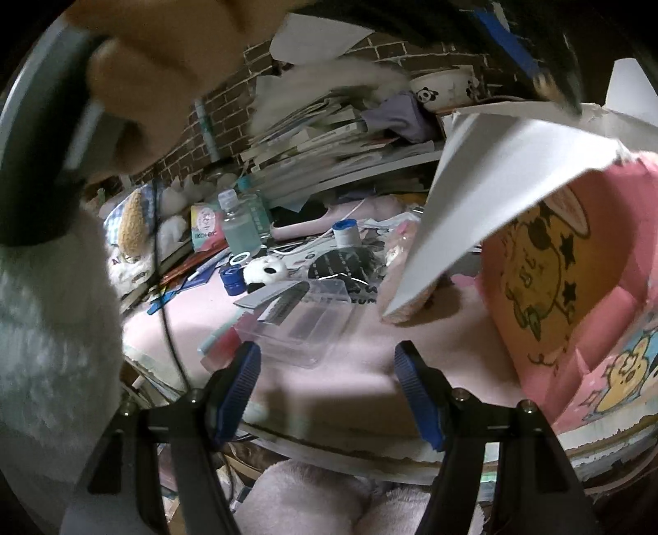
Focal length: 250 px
Question: Compute the depth difference, the surface at <361, 297> minus the surface at <359, 346>.
(1) 46 mm
(2) 33 mm
Answer: 1

Question: Please determine whether the surface at <370, 469> is closer to the camera than the surface at <195, 332>.
(1) No
(2) Yes
Answer: 2

Question: What's the depth of the surface at <462, 283> in this frame?
(1) 90 mm
(2) 195 mm
(3) 422 mm
Answer: 2

Question: Which sits closer to the camera, the surface at <366, 193> or the surface at <297, 443>, in this frame?
(1) the surface at <366, 193>
(2) the surface at <297, 443>
Answer: 2

Question: Distance between the surface at <359, 346> and the surface at <370, 469> please
(1) 54 mm
(2) 86 mm
Answer: 2

Question: Tell me how far it is between the surface at <195, 332> and the surface at <361, 297>.
(1) 177 mm
(2) 249 mm
Answer: 1

